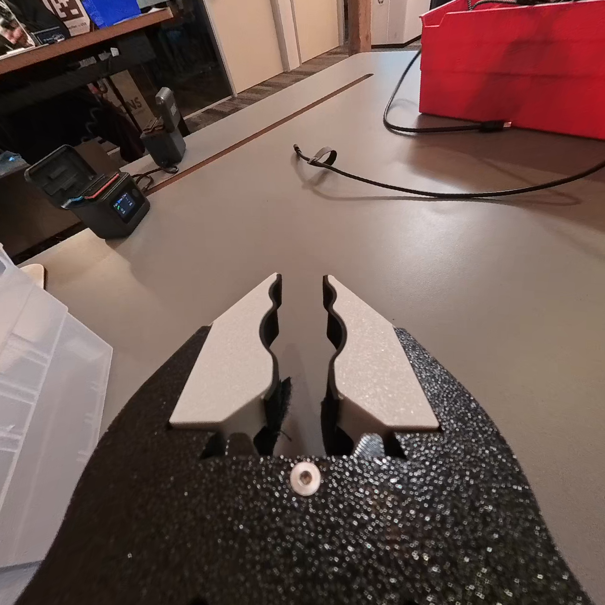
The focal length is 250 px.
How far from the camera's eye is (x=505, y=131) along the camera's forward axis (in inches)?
12.14

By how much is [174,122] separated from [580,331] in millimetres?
551

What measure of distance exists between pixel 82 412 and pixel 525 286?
1.025ft

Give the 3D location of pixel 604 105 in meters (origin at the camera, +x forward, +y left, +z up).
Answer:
(0.243, -0.289, 0.189)

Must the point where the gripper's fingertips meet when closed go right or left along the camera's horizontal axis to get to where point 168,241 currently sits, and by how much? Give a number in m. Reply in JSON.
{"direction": "left", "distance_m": 0.160}

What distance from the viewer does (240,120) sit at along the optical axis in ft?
1.723

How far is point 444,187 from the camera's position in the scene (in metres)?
0.266

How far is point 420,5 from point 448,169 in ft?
15.563

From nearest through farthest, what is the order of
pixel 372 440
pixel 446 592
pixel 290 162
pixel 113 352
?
1. pixel 446 592
2. pixel 372 440
3. pixel 113 352
4. pixel 290 162

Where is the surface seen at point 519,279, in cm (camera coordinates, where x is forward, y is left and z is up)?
(18.5, -15.8, 1.7)

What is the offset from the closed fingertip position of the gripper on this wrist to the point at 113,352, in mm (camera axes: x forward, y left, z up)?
(63, 161, -57)

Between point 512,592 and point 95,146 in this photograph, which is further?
point 95,146

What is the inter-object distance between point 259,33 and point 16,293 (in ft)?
15.549

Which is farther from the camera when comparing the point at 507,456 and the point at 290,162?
the point at 290,162

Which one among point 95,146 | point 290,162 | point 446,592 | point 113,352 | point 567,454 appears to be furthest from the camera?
point 95,146

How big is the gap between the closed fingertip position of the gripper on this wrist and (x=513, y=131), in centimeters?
35.1

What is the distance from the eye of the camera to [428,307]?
18.5cm

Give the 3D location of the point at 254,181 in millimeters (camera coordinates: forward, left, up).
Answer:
(352, 67, 168)

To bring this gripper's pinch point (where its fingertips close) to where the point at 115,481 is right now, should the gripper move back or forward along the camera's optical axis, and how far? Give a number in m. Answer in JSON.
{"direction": "back", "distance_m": 0.100}

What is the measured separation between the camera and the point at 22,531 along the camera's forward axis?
4.41 inches

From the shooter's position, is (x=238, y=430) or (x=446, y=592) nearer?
(x=446, y=592)

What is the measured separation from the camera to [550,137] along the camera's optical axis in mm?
284

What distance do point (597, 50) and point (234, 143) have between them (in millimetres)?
450

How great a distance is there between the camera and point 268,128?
0.469 m

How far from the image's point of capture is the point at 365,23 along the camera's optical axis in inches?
107.43

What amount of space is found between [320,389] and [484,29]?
0.404 metres

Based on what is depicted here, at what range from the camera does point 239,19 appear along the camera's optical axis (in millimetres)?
3092
